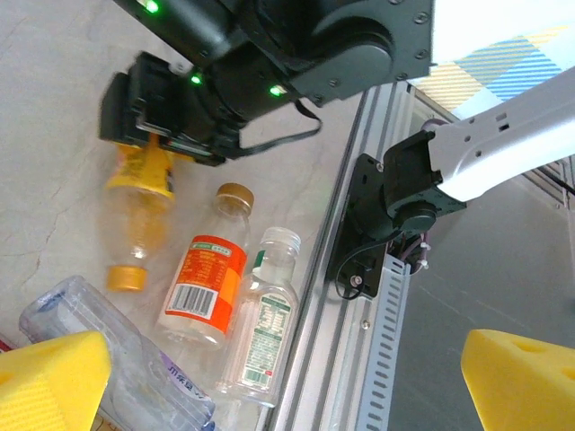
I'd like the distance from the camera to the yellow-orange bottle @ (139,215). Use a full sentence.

Seen from the camera, the yellow-orange bottle @ (139,215) lies at a depth of 0.306 m.

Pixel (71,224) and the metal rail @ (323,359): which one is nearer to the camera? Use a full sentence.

Of pixel (71,224) and the metal rail @ (323,359), the shallower in depth is pixel (71,224).

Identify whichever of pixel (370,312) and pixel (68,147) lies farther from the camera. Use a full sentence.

Measured from the camera, the farther of pixel (370,312) and pixel (68,147) is pixel (370,312).

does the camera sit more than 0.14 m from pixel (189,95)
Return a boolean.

True

